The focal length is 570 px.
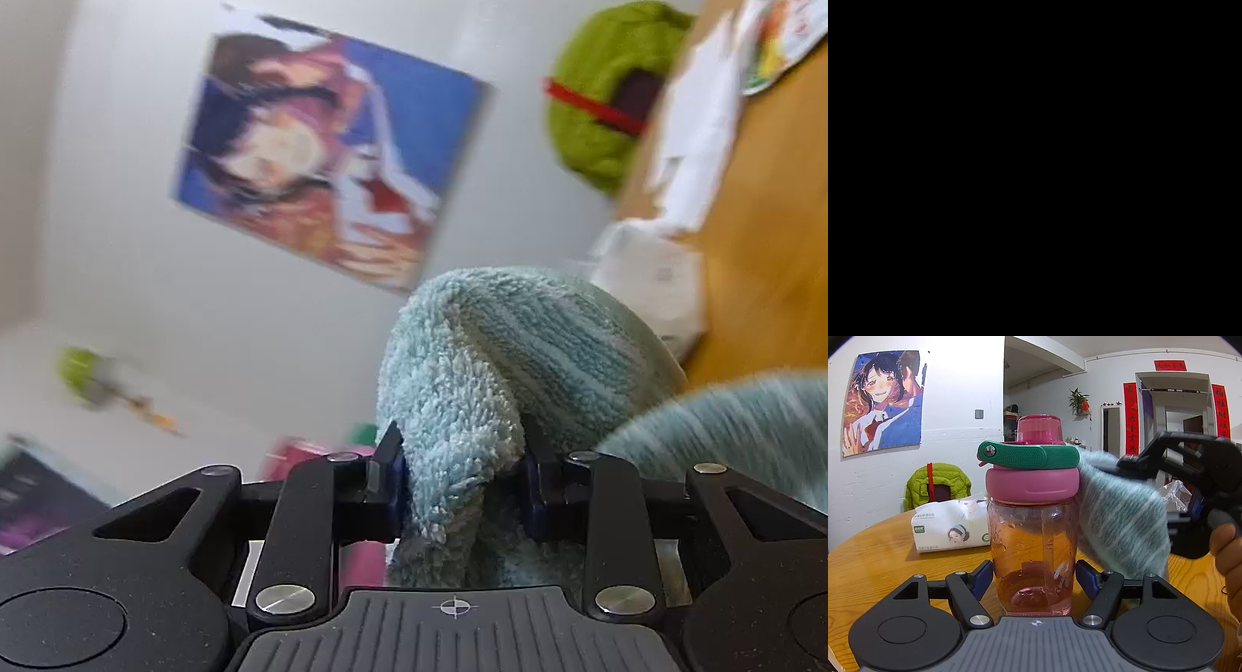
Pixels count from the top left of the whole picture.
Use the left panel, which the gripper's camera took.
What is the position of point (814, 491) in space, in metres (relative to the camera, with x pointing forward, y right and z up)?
(0.098, 0.084, -0.035)

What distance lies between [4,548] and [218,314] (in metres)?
1.101

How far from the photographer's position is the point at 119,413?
189.3 centimetres

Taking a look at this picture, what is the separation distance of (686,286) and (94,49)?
85.47 inches

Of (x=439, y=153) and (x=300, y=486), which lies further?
(x=439, y=153)

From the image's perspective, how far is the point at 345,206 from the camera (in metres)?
1.700

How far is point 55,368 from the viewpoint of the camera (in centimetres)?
194.8

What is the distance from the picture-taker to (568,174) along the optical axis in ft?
4.980

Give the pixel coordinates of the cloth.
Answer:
(481, 387)

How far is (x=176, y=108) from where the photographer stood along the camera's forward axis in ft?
5.595

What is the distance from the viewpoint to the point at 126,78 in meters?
1.707

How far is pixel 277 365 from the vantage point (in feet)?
6.488

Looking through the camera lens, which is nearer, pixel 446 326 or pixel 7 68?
pixel 446 326

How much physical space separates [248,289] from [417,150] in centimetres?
74.2

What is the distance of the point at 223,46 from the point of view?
1592mm

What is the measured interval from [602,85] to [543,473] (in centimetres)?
137.7

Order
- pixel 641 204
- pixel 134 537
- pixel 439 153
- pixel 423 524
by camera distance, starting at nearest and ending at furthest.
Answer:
pixel 134 537 < pixel 423 524 < pixel 641 204 < pixel 439 153

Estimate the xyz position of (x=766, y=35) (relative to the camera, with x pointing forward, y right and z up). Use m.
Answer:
(0.301, 0.238, 0.205)
